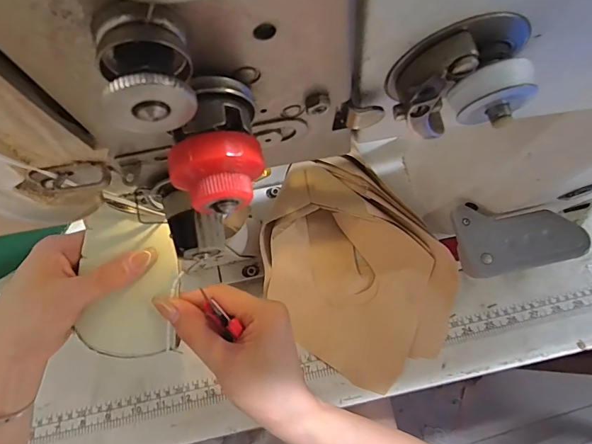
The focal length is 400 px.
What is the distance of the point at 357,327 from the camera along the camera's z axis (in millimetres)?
428

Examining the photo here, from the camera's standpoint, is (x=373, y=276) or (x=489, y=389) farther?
(x=489, y=389)

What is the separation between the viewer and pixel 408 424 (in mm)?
1143

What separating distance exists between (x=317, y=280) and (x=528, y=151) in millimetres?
241

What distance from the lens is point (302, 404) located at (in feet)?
0.902

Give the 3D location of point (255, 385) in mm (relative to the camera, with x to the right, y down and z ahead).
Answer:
(-27, 110, 268)

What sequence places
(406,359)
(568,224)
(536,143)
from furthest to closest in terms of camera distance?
(406,359) → (568,224) → (536,143)

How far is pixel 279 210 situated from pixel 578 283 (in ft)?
1.136

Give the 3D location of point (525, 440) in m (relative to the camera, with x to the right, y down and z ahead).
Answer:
(0.658, 0.626, 1.147)

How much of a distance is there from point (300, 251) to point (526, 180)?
0.229m

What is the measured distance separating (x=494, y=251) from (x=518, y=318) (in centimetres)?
12.1

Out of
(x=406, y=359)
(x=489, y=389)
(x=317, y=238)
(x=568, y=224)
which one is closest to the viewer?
(x=568, y=224)

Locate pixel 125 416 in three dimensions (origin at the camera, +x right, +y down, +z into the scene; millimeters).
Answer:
(-173, 198, 404)

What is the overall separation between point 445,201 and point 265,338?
24.2 cm

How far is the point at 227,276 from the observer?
0.438 metres

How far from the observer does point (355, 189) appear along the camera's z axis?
41.7cm

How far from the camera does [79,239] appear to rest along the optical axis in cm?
28.0

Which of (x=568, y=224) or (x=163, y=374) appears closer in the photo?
(x=568, y=224)

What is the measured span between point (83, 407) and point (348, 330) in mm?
284

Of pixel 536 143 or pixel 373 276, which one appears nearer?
pixel 536 143

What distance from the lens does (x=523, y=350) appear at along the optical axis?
42.5 centimetres

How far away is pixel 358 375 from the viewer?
1.353 ft

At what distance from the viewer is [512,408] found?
3.671 ft
